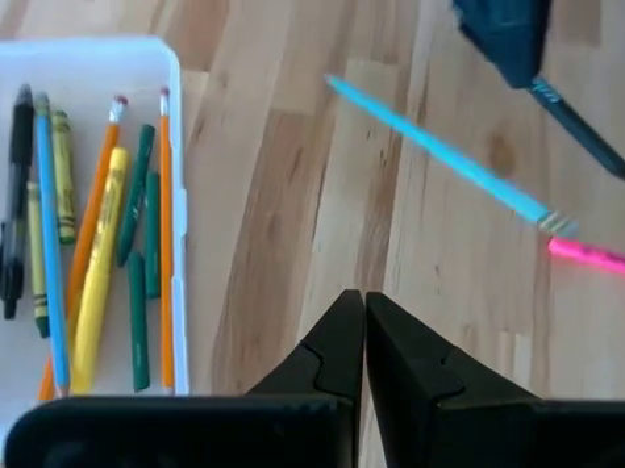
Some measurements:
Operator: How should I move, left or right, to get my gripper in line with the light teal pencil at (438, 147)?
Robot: That's right.
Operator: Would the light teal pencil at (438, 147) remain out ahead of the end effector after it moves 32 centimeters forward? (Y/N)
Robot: N
